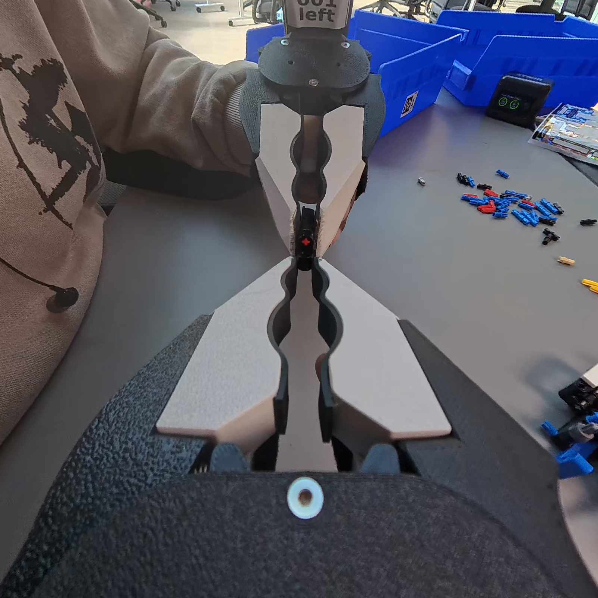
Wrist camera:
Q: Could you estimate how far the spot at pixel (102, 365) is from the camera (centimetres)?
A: 21.0 cm
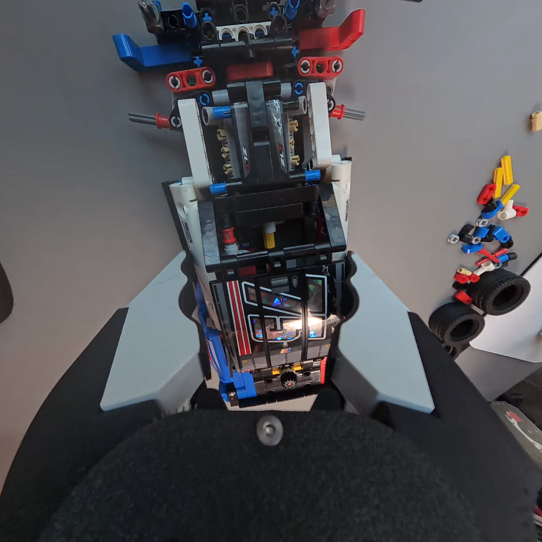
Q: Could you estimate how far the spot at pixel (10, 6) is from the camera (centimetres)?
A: 10.9 cm
